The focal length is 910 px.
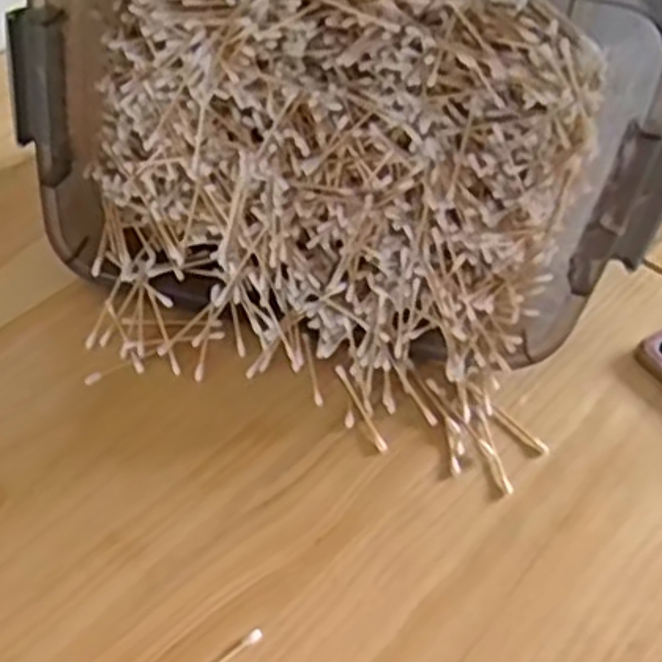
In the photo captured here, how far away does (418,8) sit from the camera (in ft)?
2.048

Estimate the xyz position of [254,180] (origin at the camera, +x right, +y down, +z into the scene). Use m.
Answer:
(-0.052, -0.098, 0.620)

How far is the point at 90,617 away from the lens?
0.480 meters

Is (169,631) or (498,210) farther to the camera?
(498,210)

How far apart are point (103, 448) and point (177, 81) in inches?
9.29

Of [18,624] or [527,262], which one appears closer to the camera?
[18,624]

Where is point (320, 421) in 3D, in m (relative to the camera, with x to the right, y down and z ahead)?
(-0.007, 0.060, 0.603)

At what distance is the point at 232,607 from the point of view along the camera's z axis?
49.9 centimetres

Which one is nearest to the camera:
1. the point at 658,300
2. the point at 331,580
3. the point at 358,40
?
the point at 331,580

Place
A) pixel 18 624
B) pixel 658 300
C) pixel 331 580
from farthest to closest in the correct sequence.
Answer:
pixel 658 300 → pixel 331 580 → pixel 18 624

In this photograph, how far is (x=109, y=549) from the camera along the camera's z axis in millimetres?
511

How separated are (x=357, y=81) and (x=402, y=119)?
40mm

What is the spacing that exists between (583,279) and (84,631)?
1.235 feet

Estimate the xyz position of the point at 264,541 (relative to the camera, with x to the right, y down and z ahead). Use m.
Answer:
(-0.040, 0.127, 0.536)

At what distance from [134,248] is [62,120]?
0.101 meters

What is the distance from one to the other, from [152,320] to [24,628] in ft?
0.794

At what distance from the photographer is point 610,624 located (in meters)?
0.531

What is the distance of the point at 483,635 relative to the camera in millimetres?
512

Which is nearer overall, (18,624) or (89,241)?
(18,624)

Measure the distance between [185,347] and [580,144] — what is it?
292 mm

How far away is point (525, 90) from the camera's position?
2.077 ft

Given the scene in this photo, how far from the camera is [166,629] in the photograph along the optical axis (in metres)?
0.482

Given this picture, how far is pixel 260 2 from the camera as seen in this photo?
584mm
